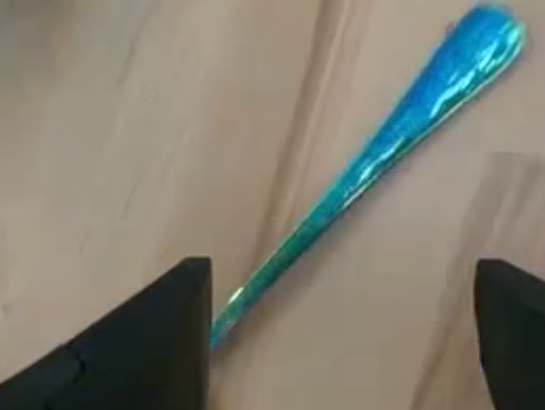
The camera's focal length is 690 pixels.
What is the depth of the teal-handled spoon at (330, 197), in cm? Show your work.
True size ≈ 12.0 cm
Opposite edges: (226, 302), (513, 15)
Apparent size = √((513 - 226)² + (302 - 15)²) = 406 px
Depth = focal length × true size / apparent size = 690 × 12.0 / 406 = 20.4 cm
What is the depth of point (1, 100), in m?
0.225
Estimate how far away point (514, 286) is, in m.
0.094
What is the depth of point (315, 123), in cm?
20.8
